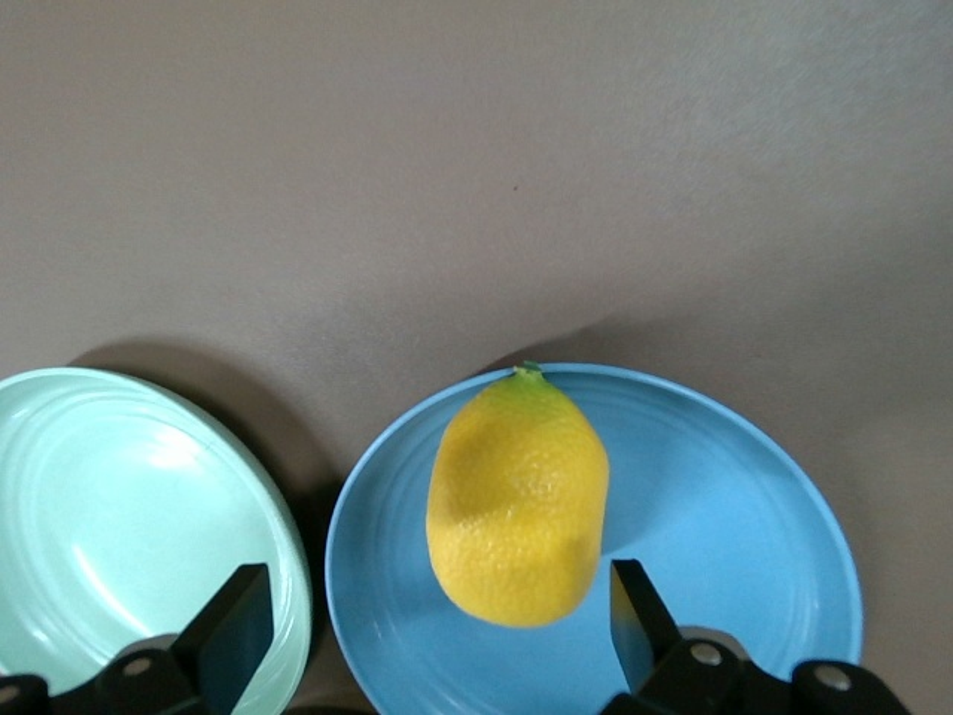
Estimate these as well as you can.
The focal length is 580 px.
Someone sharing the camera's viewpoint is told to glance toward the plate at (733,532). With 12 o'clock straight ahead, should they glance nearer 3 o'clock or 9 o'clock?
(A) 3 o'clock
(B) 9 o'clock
(A) 3 o'clock
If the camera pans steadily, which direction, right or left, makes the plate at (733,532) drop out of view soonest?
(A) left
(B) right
(A) left
